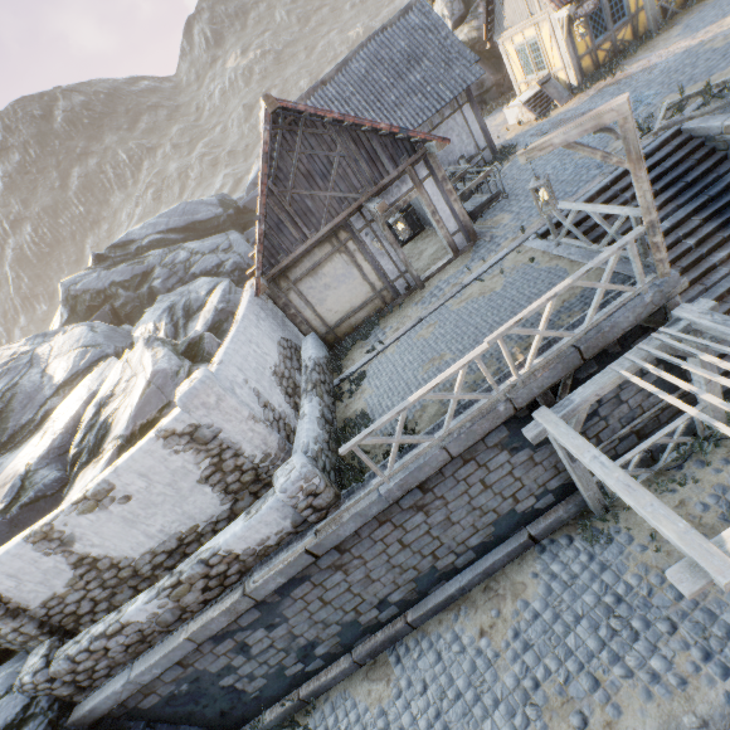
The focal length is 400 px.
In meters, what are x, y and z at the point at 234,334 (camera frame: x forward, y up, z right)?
(9.03, 0.67, -2.87)

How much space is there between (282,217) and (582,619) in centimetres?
1066

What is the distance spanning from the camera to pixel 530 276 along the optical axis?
9.16 m

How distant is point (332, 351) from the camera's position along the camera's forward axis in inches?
490

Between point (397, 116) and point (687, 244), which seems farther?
point (397, 116)

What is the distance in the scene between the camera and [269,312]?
11.4 meters

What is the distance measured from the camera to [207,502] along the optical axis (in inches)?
314

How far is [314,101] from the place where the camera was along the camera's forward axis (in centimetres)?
1542

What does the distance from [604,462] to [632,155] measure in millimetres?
4373

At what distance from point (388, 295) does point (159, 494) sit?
786 centimetres

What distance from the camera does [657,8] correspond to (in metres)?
15.5

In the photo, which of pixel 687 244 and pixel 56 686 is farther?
pixel 687 244

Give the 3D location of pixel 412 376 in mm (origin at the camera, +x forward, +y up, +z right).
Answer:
(9137, -281, 1086)

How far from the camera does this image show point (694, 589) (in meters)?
3.97

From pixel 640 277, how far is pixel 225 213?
90.2 feet

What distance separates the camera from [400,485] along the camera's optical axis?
7185mm

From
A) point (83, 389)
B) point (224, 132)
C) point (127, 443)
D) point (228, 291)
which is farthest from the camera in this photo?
point (224, 132)

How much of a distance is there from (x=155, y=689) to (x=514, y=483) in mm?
8330

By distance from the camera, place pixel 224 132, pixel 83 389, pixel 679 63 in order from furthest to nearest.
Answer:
pixel 224 132 → pixel 83 389 → pixel 679 63

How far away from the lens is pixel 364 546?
7777mm

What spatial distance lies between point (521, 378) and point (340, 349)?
607 cm

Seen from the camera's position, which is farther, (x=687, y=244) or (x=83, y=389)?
(x=83, y=389)

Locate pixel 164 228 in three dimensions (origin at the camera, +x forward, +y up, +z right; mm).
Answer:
(27698, 9132, -13429)
